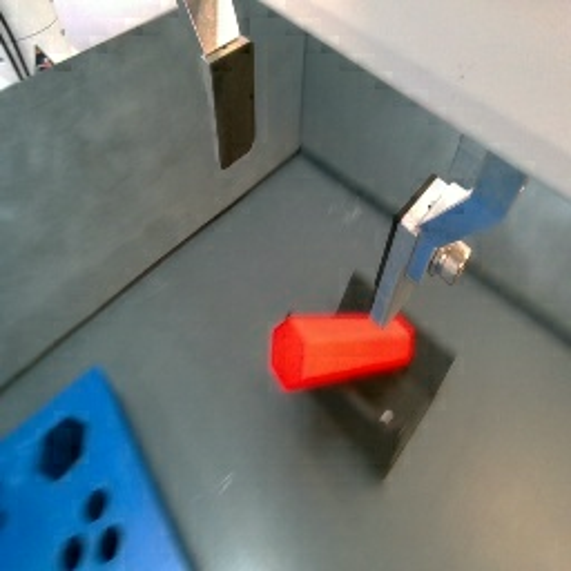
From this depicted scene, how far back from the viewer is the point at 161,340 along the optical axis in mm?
402

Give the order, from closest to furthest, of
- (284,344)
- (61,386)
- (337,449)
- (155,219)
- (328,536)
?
(284,344) → (328,536) → (337,449) → (61,386) → (155,219)

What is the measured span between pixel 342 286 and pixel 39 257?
35.3 centimetres

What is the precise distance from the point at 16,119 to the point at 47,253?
0.378 ft

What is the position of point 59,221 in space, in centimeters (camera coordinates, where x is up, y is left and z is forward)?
(5.8, 25.6, 40.4)

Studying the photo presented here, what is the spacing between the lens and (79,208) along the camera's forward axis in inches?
16.30

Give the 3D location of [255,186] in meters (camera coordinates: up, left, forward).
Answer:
(0.116, 0.035, 0.530)

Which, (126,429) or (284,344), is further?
(126,429)

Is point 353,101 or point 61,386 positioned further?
point 353,101

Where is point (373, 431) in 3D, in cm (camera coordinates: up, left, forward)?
(-8.8, -7.7, 28.3)

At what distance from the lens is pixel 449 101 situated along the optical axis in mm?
66

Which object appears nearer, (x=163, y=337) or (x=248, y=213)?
(x=163, y=337)

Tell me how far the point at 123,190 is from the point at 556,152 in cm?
45.6

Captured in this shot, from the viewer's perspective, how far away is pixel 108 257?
42.8 cm

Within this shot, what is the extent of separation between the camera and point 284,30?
54.6cm

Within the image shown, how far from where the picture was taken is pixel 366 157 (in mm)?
494

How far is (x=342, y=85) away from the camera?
0.521 meters

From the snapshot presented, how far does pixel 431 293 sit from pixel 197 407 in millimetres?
283

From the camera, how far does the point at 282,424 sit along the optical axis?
0.343 metres

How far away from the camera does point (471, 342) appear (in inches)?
14.71

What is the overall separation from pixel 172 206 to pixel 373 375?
0.989 feet

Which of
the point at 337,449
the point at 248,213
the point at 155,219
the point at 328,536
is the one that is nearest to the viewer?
the point at 328,536
